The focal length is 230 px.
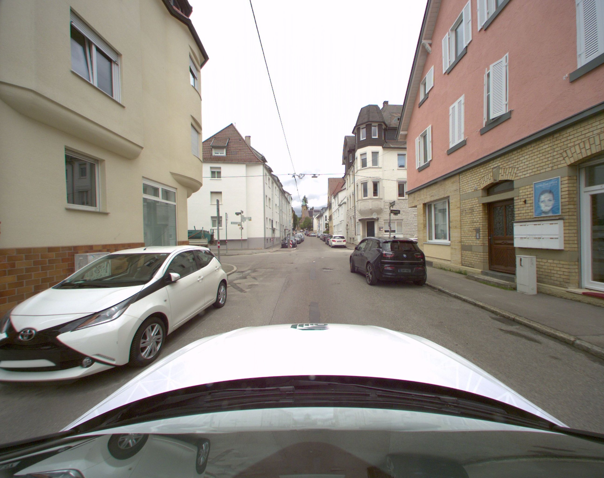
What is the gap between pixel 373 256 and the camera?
7140mm

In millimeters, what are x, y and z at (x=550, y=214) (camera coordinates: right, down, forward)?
(5842, -536, 5407)

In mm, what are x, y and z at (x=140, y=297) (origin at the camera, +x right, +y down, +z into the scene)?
(-2057, 732, 2804)

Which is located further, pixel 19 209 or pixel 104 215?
pixel 104 215

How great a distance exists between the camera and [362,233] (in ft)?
85.1

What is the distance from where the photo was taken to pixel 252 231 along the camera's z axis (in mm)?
26505

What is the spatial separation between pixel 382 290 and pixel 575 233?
4394mm

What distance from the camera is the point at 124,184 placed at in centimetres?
688

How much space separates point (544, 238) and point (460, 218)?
10.8 ft

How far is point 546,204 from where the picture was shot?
5.48 metres

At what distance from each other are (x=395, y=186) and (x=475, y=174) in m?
18.0

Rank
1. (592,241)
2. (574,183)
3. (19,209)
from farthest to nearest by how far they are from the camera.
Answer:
1. (592,241)
2. (574,183)
3. (19,209)

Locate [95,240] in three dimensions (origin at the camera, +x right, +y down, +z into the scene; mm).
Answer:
(-5528, 73, 5920)

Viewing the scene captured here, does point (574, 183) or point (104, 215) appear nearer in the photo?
point (574, 183)

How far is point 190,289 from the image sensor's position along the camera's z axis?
3.87 meters

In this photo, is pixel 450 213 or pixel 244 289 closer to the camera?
pixel 244 289

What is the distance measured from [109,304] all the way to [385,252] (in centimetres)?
633

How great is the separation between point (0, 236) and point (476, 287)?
10742 mm

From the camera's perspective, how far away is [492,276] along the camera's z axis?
7096mm

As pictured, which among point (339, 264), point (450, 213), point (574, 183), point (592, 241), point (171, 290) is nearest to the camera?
point (171, 290)

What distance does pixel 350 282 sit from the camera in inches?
297

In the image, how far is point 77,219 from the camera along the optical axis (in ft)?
18.0

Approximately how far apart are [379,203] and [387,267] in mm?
18944
